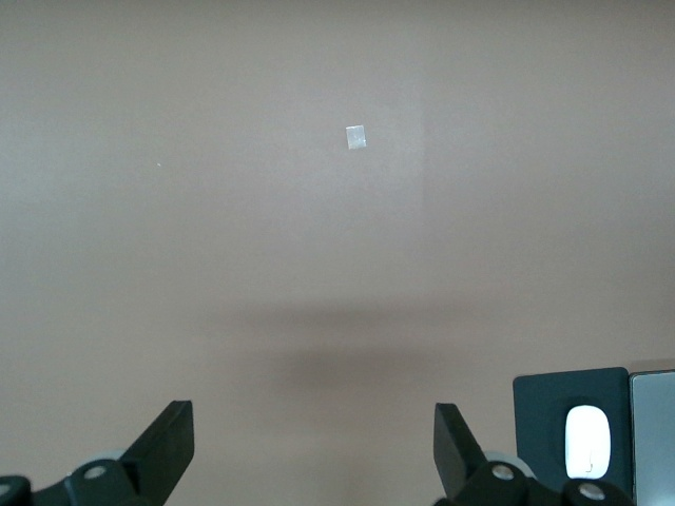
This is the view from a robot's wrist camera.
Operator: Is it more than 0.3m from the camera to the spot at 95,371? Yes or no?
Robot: yes
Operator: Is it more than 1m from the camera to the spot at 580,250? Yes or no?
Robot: no
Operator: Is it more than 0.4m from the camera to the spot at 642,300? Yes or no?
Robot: yes
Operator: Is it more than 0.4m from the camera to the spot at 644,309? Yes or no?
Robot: yes
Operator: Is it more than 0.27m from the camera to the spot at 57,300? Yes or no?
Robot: yes
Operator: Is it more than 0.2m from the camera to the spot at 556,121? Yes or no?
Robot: yes
